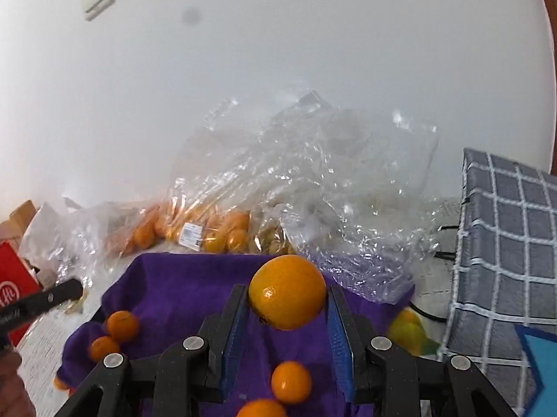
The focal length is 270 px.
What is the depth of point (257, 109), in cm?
39.1
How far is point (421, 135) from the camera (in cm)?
18.4
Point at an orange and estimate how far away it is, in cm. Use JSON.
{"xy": [287, 290], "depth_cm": 10.9}
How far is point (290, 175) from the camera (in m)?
0.336
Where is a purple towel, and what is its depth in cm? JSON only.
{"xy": [171, 292], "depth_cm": 33.0}
